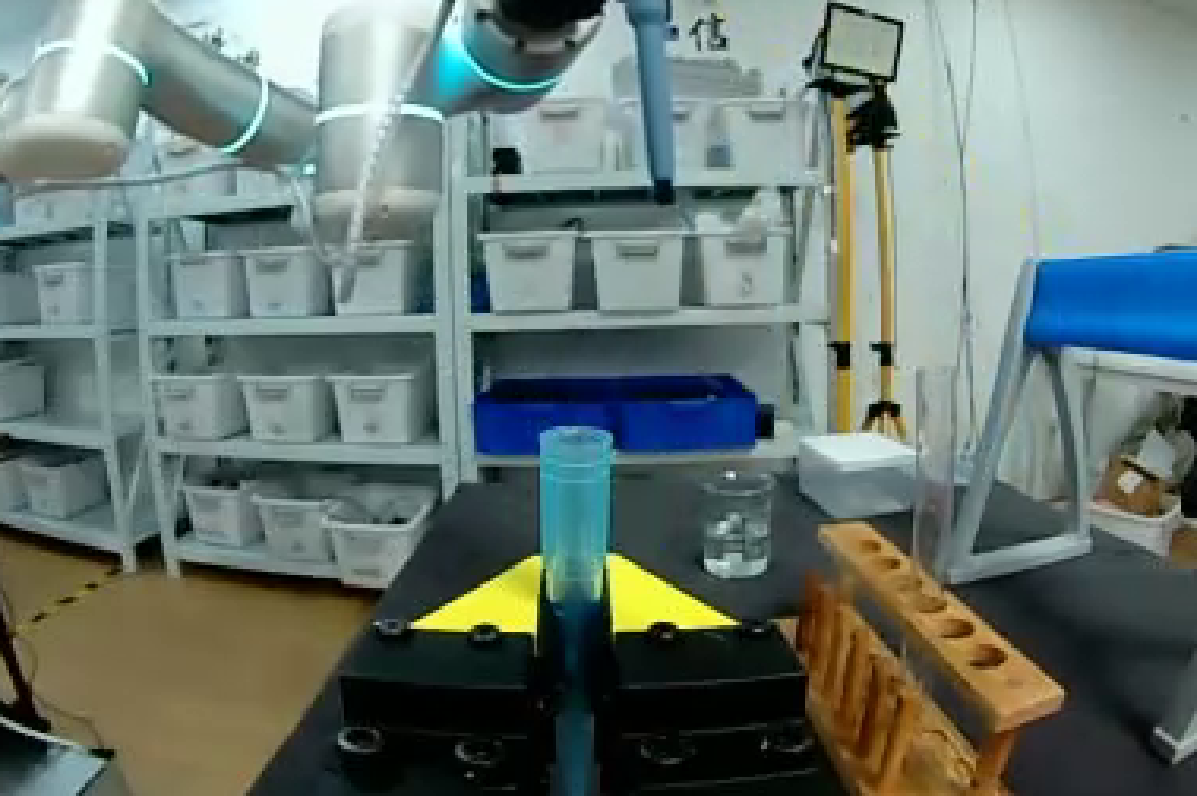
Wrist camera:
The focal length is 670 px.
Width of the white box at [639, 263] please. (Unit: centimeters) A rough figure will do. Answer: It measures about 25 centimeters.
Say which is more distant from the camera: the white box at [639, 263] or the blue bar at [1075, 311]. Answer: The white box is more distant.
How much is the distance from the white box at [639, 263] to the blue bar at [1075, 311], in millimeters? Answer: approx 1537 millimeters
